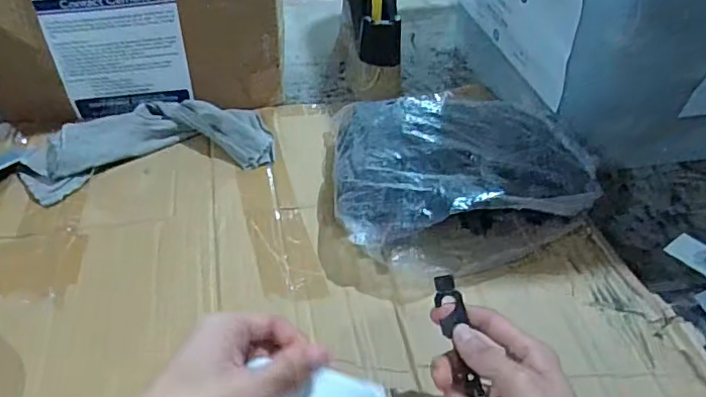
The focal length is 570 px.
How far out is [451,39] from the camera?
0.851 metres

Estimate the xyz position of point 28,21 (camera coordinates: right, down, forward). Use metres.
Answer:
(-0.333, -0.182, 0.559)

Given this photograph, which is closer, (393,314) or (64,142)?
(393,314)

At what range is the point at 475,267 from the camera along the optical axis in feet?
1.694

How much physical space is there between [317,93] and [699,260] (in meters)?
0.473

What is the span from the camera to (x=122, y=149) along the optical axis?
0.596m

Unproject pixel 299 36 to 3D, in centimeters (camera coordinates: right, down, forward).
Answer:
(-8.3, -25.1, 86.8)

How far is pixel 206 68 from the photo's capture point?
0.648 meters

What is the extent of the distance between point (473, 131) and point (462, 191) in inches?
3.63

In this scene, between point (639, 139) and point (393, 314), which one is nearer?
point (393, 314)

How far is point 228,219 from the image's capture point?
53.5cm

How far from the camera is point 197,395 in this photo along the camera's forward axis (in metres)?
0.282

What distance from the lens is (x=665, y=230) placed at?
0.598 meters

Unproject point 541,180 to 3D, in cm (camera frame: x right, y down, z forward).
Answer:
(17.2, -1.7, 52.8)

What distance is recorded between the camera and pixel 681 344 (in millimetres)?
474

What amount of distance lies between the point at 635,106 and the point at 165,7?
0.500 m

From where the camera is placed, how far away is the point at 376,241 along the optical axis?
47.7cm

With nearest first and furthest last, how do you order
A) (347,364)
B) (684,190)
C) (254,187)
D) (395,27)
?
(347,364)
(254,187)
(684,190)
(395,27)

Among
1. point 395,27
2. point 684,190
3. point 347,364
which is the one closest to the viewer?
point 347,364

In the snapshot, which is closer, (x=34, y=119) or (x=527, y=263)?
(x=527, y=263)

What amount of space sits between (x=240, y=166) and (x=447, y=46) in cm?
40.3

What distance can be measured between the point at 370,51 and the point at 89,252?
40.8 cm

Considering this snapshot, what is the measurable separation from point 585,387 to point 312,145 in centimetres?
36.0
